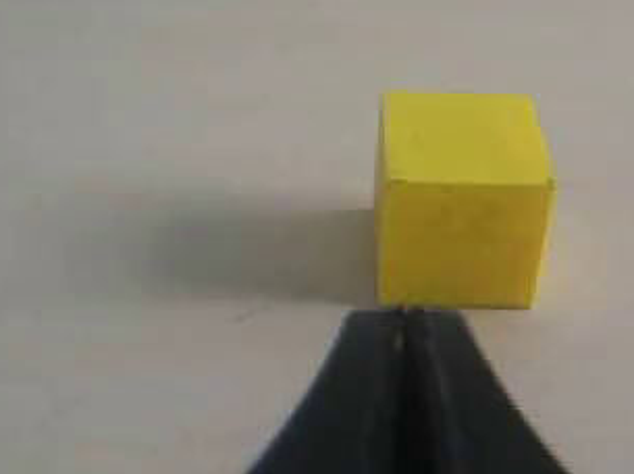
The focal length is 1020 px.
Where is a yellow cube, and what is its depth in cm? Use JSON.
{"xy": [460, 198], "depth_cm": 35.6}
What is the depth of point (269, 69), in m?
0.530
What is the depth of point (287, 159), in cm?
46.3
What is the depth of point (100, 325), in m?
0.370
